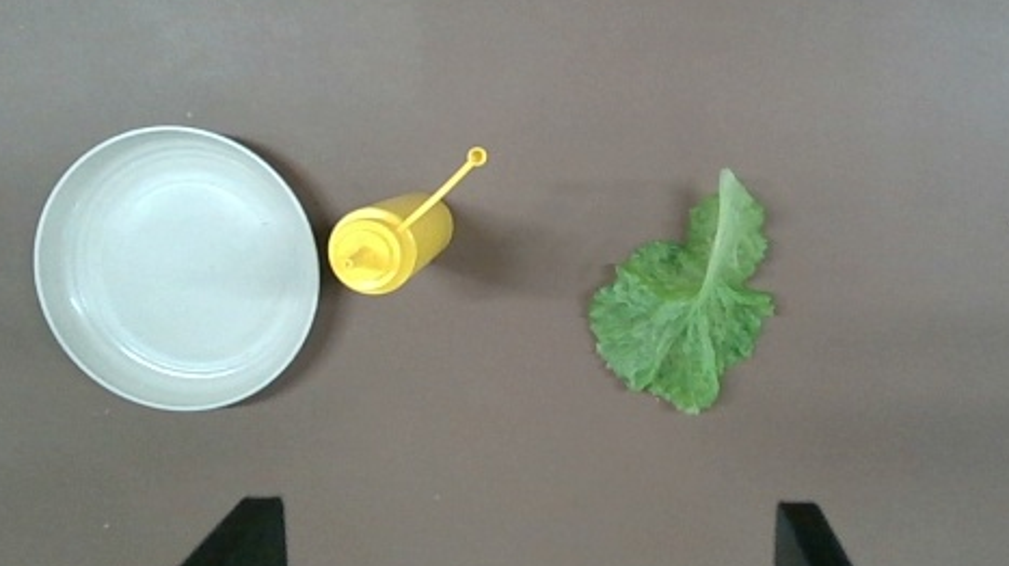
Q1. Ignore everything else; how wide is the lettuce @ x=685, y=303?
(a) 0.31 metres
(b) 1.39 metres
(c) 0.14 metres
(d) 0.65 metres
A1. c

Q2. Depth estimate for the lettuce @ x=685, y=303, please.
(a) 0.30 metres
(b) 0.57 metres
A2. b

